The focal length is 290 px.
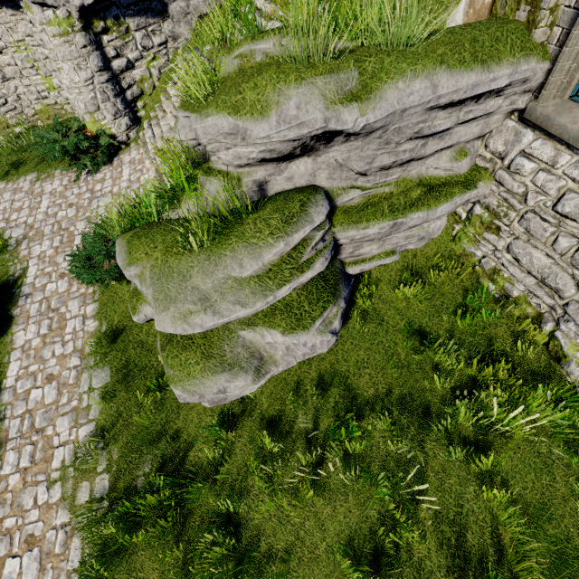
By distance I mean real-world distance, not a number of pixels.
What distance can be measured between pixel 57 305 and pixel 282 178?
6.42 meters

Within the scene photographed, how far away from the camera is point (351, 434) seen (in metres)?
4.91

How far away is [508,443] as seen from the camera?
4285 millimetres

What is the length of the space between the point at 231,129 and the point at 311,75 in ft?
4.17

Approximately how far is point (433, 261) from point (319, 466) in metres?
4.70

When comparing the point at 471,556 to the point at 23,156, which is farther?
the point at 23,156

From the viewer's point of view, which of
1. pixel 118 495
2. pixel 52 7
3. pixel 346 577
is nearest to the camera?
pixel 346 577

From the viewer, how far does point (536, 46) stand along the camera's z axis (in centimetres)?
396

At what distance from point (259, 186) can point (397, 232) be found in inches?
99.9

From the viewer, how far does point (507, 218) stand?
5.02 metres

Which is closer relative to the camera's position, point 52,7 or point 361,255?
point 361,255

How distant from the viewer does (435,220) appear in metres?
5.08

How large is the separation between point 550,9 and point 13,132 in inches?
726

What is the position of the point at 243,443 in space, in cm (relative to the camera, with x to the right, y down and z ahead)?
(-82, 276, 518)

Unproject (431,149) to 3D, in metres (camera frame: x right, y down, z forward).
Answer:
(2.32, -2.28, 4.72)

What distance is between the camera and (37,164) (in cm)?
1048

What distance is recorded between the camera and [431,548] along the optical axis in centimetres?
403

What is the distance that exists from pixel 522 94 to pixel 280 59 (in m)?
3.69

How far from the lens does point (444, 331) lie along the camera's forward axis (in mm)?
5621

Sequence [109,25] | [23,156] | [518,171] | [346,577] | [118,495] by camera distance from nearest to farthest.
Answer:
[346,577] < [518,171] < [118,495] < [109,25] < [23,156]

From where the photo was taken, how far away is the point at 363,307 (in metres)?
6.18

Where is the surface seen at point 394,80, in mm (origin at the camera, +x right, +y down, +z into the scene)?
(1349, -2680, 3705)

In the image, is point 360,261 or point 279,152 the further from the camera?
point 360,261
